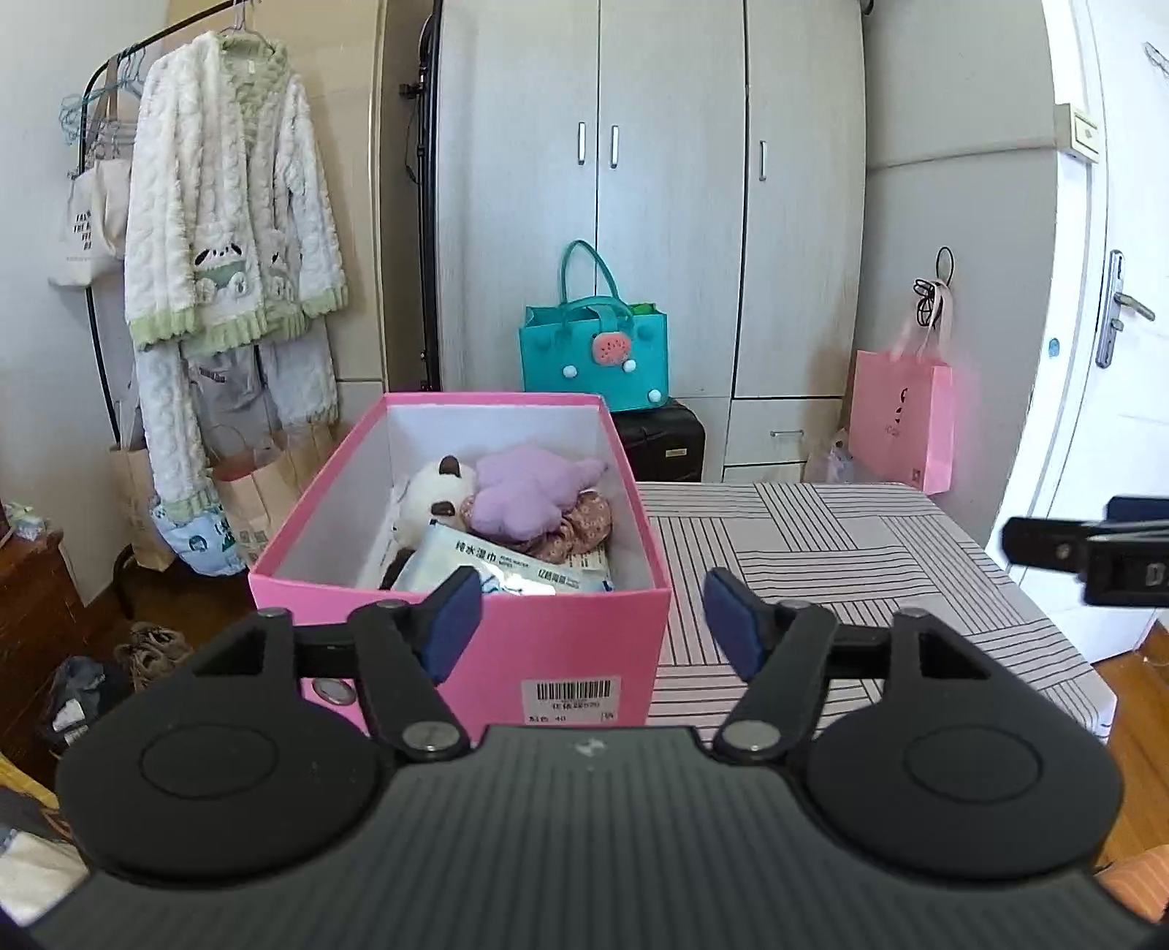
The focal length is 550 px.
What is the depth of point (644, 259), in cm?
118.4
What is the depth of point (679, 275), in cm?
120.6
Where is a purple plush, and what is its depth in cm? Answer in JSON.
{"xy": [530, 486], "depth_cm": 38.6}
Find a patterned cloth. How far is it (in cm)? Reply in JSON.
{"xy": [866, 552], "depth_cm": 46.1}
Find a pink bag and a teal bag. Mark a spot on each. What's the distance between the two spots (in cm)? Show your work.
Pink bag: at (903, 397), depth ≈ 101.3 cm
Teal bag: at (606, 348), depth ≈ 104.9 cm
Gap across the image ≈ 63.5 cm
Depth gap = 104.9 − 101.3 = 3.6 cm
Total distance = √(gap across the image² + depth gap²) = √(63.5² + 3.6²) = 63.6 cm
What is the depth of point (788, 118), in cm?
107.3
